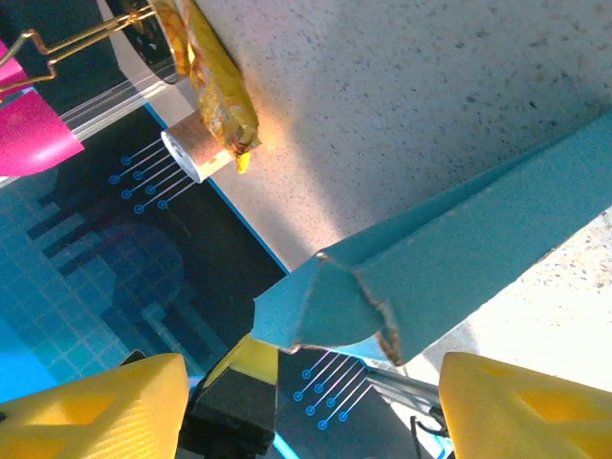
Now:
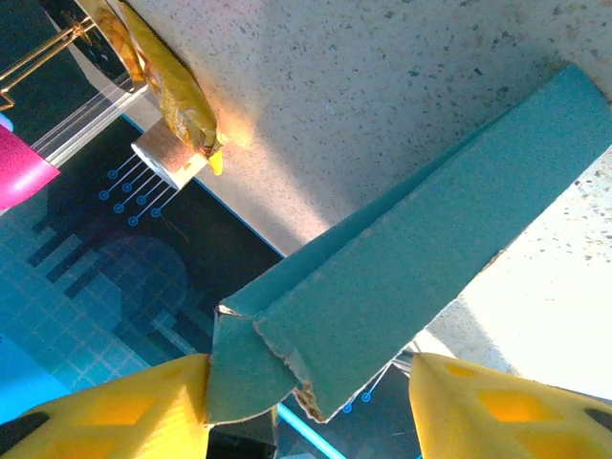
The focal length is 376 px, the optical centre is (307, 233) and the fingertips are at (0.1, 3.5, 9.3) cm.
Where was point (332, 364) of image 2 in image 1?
[415, 318]
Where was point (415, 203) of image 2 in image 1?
[492, 198]
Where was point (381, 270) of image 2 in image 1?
[459, 246]
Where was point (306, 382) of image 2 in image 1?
[394, 328]
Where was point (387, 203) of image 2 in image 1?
[463, 194]
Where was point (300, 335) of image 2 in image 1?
[392, 288]
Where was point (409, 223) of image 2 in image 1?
[486, 213]
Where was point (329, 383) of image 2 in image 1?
[411, 334]
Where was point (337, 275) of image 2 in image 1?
[425, 244]
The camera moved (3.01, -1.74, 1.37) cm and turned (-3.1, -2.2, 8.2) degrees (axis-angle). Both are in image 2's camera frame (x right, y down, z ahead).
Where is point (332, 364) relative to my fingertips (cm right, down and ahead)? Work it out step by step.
In image 1: (415, 318)
Lens distortion: small
Without the rotation = (415, 318) rotated by (3.1, 2.2, -8.2) degrees = (439, 281)
Shift in x = 439 - 332 = 107 px
Pixels from centre = 439 - 307 = 132 px
Depth = (focal length · move right - pixels from centre · move ahead) / shift = (376 · 3.01 - 132 · 1.37) / 107 = (1131.76 - 180.84) / 107 = 950.92 / 107 = 8.9 cm
Right of the camera = (x - centre x) · depth / focal length = (332 - 307) · 8.9 / 376 = 0.6 cm
Down from the camera = (y - centre y) · depth / focal length = (364 - 233) · 8.9 / 376 = 3.1 cm
Offset = (right, down, depth) - fingertips = (0.6, 3.1, 8.9) - (0.1, 3.5, 9.3) = (0.5, -0.4, -0.4) cm
Between the fingers? yes
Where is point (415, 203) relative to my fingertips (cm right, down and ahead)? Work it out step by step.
In image 1: (492, 198)
Lens distortion: small
Without the rotation = (492, 198) rotated by (3.1, 2.2, -8.2) degrees = (503, 149)
Shift in x = 503 - 415 = 88 px
Pixels from centre = 503 - 307 = 196 px
Depth = (focal length · move right - pixels from centre · move ahead) / shift = (376 · 3.01 - 196 · 1.37) / 88 = (1131.76 - 268.52) / 88 = 863.24 / 88 = 9.8 cm
Right of the camera = (x - centre x) · depth / focal length = (415 - 307) · 9.8 / 376 = 2.8 cm
Down from the camera = (y - centre y) · depth / focal length = (203 - 233) · 9.8 / 376 = -0.8 cm
Offset = (right, down, depth) - fingertips = (2.8, -0.8, 9.8) - (0.1, 3.5, 9.3) = (2.7, -4.3, 0.5) cm
Between the fingers? no
